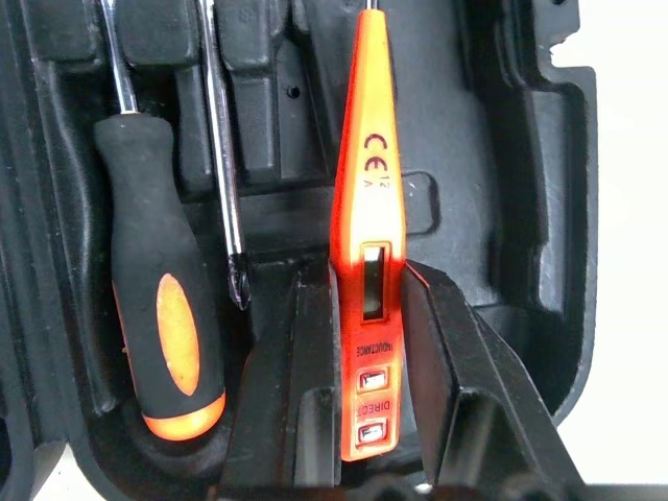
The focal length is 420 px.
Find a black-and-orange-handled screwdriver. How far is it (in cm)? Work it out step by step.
Position in the image: (367, 237)
Opposite edges: (331, 231), (405, 231)
Size in pixels = 405 - 331 = 74 px
Actual size ≈ 1.6 cm
Distance = focal length * actual size / size in pixels = 420 * 1.6 / 74 = 9.1 cm
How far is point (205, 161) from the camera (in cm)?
10.4
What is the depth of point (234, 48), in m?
0.10
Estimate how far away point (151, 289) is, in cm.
9.7
